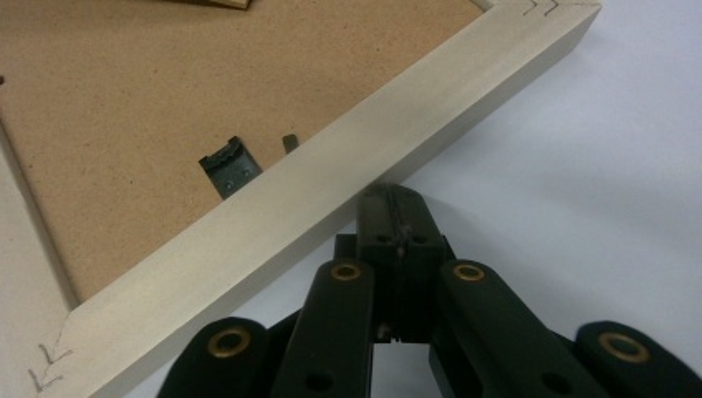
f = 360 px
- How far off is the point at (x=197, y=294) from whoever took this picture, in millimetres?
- 105 mm
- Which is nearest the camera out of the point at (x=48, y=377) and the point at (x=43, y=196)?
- the point at (x=48, y=377)
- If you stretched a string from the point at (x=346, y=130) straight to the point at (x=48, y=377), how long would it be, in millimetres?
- 115 mm
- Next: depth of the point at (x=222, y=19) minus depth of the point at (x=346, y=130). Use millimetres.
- 61 mm
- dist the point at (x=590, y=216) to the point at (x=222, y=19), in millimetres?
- 197 mm
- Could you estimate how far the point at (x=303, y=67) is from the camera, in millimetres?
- 166 mm
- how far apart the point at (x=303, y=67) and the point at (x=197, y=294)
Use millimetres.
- 110 mm
